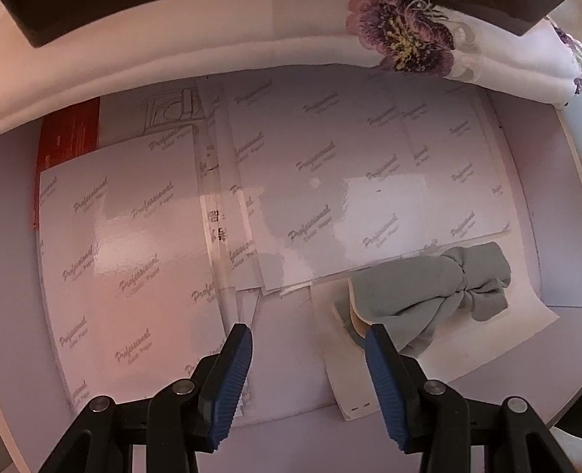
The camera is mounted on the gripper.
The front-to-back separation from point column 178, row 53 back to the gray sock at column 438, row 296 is 8.4cm.
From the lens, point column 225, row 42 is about 8.2cm away.
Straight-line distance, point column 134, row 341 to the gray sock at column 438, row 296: 19.3cm.
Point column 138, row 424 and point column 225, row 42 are 12.4cm apart.
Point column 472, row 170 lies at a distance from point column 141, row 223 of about 25.4cm.
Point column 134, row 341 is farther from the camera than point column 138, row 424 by 9.0cm.
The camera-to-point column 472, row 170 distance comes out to 20.9cm.
